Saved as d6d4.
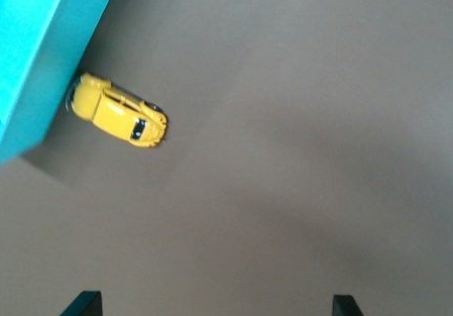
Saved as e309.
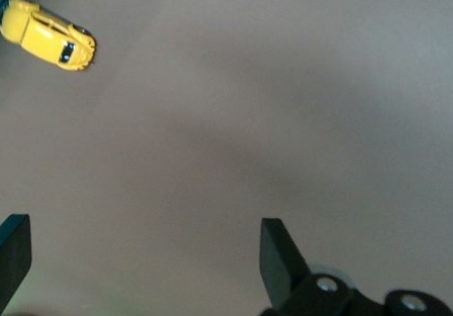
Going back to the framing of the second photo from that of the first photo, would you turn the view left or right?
Right
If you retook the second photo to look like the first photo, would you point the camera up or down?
Up
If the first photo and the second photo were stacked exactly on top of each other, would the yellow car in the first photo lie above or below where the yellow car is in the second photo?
Below
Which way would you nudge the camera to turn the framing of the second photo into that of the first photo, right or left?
Left
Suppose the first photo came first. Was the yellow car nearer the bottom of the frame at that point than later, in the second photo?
Yes
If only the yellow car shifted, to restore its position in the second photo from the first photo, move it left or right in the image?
Left
